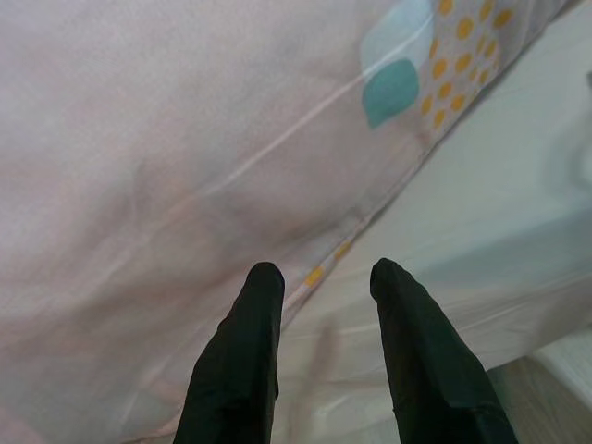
<question>Who is nearer to the camera, the spot at (308, 188) or the spot at (120, 197)?
A) the spot at (308, 188)
B) the spot at (120, 197)</question>
<answer>B)</answer>
<question>Say which is more distant from the camera: the spot at (385, 79) or the spot at (16, 241).
A) the spot at (385, 79)
B) the spot at (16, 241)</question>
<answer>A)</answer>
<question>For the log: distance between the spot at (375, 169) and the spot at (221, 17)?
A) 19 millimetres
B) 38 millimetres
C) 74 millimetres</question>
<answer>C)</answer>
<question>What distance is the spot at (224, 238) from the camera at?
A) 122 millimetres
B) 33 millimetres
C) 64 millimetres</question>
<answer>A)</answer>
<question>Estimate how far from the lens the spot at (375, 169) is.
A) 75 millimetres
B) 141 millimetres</question>
<answer>B)</answer>
